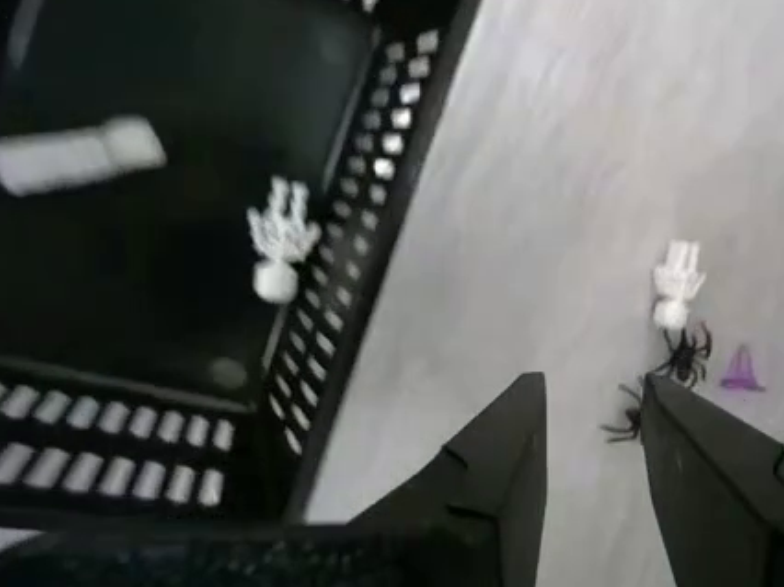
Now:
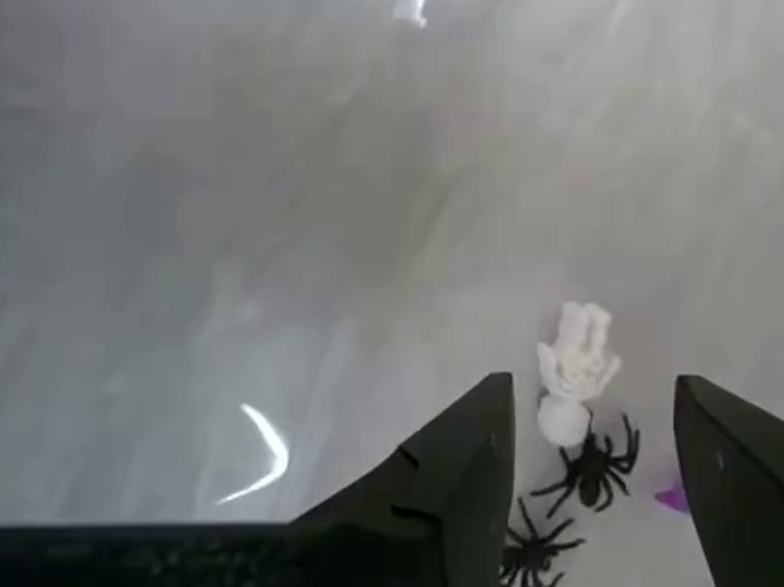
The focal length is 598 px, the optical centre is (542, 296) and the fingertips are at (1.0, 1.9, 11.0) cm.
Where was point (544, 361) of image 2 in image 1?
[658, 277]
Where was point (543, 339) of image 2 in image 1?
[658, 263]
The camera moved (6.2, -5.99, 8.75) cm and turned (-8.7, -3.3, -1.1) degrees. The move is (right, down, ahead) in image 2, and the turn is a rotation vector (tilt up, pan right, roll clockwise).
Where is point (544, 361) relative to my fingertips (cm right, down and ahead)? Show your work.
Same point in image 1: (658, 277)
Lens distortion: small
With the camera's turn undone = (658, 277) rotated by (8.7, 3.3, 1.1) degrees = (698, 187)
Disparity in y = 187 - 361 = -174 px
Pixels from centre = 187 - 296 = -109 px
Depth = (focal length · move down - pixels from centre · move ahead) / disparity = (598 · (-5.99) - (-109) · 8.75) / (-174) = (-3582.02 - (-953.75)) / (-174) = -2628.27 / (-174) = 15.1 cm
Right of the camera = (x - centre x) · depth / focal length = (544 - 542) · 15.1 / 598 = 0.1 cm
Down from the camera = (y - centre y) · depth / focal length = (361 - 296) · 15.1 / 598 = 1.6 cm
Offset = (right, down, depth) - fingertips = (0.1, 1.6, 15.1) - (1.0, 1.9, 11.0) = (-0.9, -0.3, 4.1) cm
Between the fingers? no
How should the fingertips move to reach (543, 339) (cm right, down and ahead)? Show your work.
Same point in image 1: (658, 263)
Lens distortion: small
With the camera's turn undone = (658, 263) rotated by (8.7, 3.3, 1.1) degrees = (698, 172)
Disparity in y = 172 - 339 = -167 px
Pixels from centre = 172 - 296 = -124 px
Depth = (focal length · move down - pixels from centre · move ahead) / disparity = (598 · (-5.99) - (-124) · 8.75) / (-167) = (-3582.02 - (-1085)) / (-167) = -2497.02 / (-167) = 15.0 cm
Right of the camera = (x - centre x) · depth / focal length = (543 - 542) · 15.0 / 598 = 0.0 cm
Down from the camera = (y - centre y) · depth / focal length = (339 - 296) · 15.0 / 598 = 1.1 cm
Offset = (right, down, depth) - fingertips = (0.0, 1.1, 15.0) - (1.0, 1.9, 11.0) = (-1.0, -0.8, 4.0) cm
Between the fingers? no
